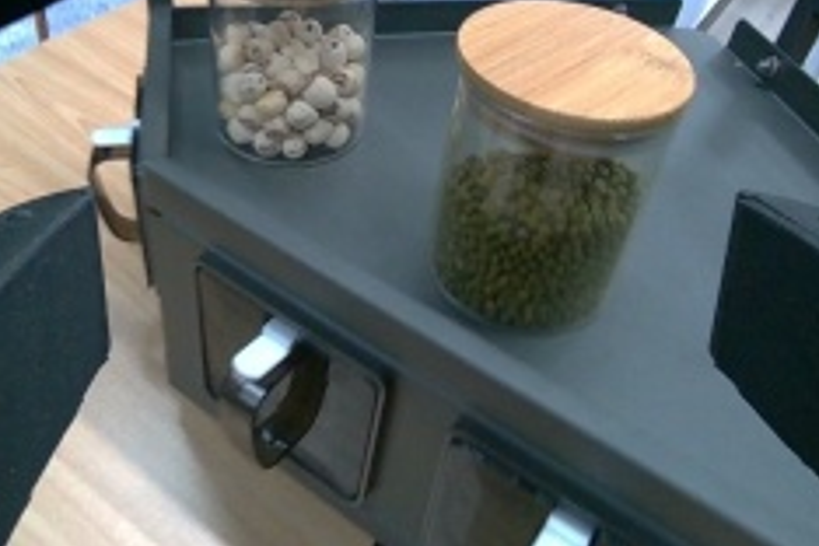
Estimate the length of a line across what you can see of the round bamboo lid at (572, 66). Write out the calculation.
True size ≈ 6.4 cm
Opposite edges: (461, 39), (692, 97)
Size in the image = √((692 - 461)² + (97 - 39)²) = 238 px
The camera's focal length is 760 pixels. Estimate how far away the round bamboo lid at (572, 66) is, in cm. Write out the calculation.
Distance = focal length × true size / size in the image = 760 × 6.4 / 238 = 20.4 cm
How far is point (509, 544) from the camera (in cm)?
23.5
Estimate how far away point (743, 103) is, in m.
0.363
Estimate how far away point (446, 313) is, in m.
0.255
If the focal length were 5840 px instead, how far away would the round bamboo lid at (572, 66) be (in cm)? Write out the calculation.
Distance = focal length × true size / size in the image = 5840 × 6.4 / 238 = 157.0 cm
